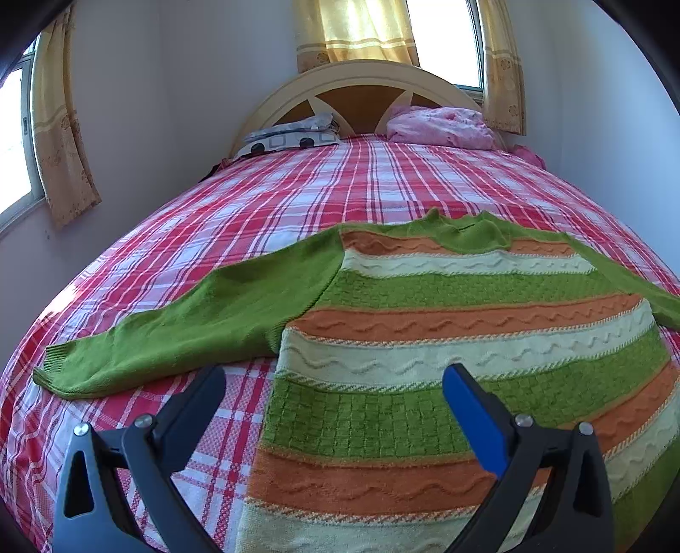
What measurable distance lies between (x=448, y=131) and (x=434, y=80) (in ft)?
1.783

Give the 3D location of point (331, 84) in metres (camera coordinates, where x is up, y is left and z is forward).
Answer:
(1.276, 0.007, 1.248)

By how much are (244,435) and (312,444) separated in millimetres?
47

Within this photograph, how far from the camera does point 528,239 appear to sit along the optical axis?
11.08 inches

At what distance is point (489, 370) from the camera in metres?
0.148

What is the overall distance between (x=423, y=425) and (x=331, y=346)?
8.7cm

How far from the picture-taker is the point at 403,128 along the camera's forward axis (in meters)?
1.082

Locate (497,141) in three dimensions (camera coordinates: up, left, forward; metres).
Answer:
(0.991, -1.097, 1.258)

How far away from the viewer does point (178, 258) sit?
1.183 ft

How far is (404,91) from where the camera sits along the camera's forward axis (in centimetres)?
120.7

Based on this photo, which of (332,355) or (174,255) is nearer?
(332,355)

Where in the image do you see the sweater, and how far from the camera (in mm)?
(446, 340), 177 mm

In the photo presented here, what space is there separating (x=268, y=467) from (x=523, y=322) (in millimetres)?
216

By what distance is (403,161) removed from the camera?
708 mm

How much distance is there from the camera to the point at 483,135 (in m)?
0.939

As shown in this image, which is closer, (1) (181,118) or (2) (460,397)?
(2) (460,397)

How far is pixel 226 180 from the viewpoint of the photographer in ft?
2.720

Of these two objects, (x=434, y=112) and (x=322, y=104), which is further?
(x=322, y=104)
